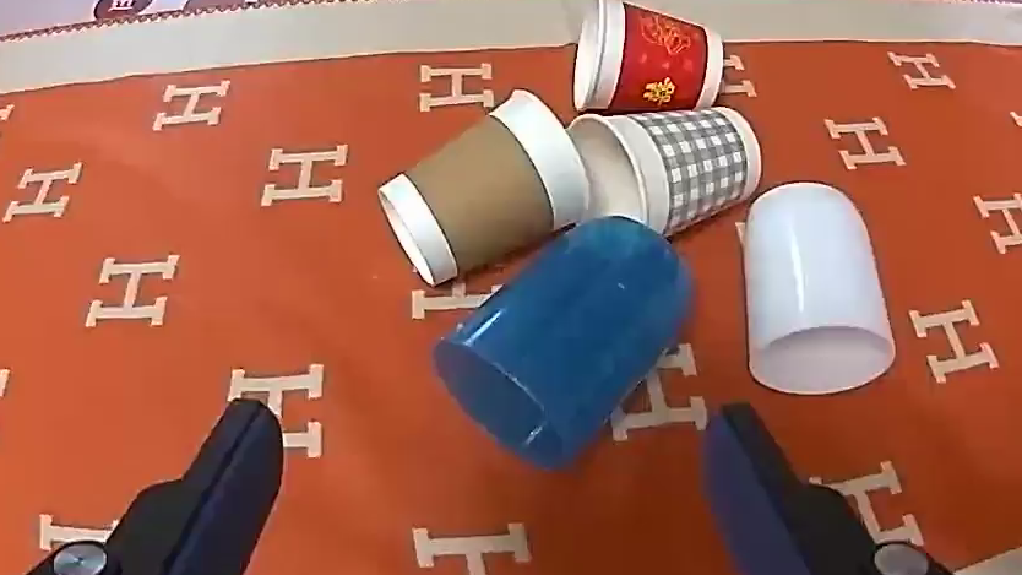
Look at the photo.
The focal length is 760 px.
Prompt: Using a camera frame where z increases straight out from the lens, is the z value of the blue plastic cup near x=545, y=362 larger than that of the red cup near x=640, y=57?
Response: No

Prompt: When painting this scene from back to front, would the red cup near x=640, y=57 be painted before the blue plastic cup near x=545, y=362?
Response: Yes

